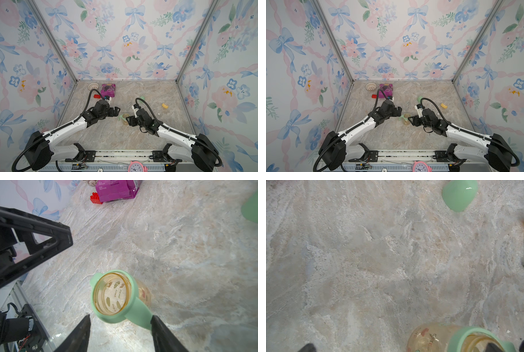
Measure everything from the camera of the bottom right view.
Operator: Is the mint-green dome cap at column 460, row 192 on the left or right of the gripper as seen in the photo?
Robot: That's right.
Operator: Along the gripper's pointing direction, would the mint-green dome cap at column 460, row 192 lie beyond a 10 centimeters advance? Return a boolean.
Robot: True
